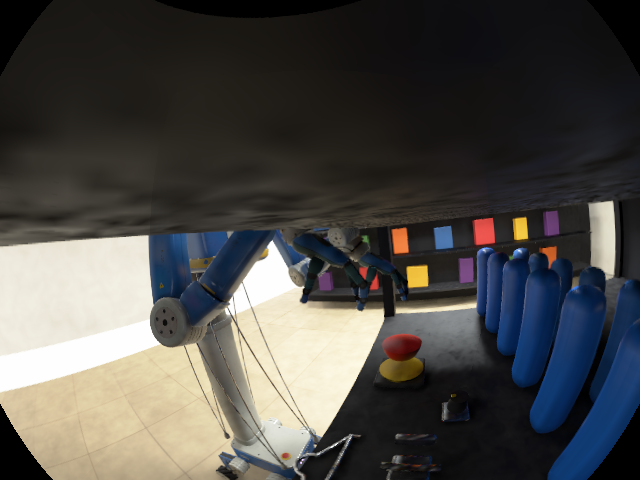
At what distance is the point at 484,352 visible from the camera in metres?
0.449

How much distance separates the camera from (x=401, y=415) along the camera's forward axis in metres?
0.330

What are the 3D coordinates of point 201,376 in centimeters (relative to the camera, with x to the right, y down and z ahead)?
(-121.6, 140.1, 168.0)

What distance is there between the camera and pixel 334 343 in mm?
2368

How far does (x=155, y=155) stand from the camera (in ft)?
0.089

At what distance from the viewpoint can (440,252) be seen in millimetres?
2751

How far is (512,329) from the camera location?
14.64 inches

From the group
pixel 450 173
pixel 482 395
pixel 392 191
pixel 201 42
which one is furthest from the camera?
pixel 482 395

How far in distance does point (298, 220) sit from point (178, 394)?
2.227 meters

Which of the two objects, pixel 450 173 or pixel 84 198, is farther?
pixel 450 173

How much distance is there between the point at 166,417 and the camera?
985 millimetres

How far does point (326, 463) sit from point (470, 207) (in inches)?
18.74

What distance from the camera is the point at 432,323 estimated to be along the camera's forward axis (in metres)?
0.743

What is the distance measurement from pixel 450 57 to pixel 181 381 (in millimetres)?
2524

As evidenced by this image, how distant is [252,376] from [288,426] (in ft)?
2.614

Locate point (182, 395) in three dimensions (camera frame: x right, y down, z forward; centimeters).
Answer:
(-124.5, 140.8, 131.9)

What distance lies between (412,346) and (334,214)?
0.440m

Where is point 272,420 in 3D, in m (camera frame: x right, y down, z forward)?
(-0.266, 1.009, 0.895)

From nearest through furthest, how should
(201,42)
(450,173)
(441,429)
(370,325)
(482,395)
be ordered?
(201,42) < (450,173) < (441,429) < (482,395) < (370,325)

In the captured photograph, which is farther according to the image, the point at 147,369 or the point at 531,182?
the point at 147,369

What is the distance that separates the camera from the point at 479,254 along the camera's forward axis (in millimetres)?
667

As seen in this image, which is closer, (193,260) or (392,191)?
(392,191)

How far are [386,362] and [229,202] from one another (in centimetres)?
60.1
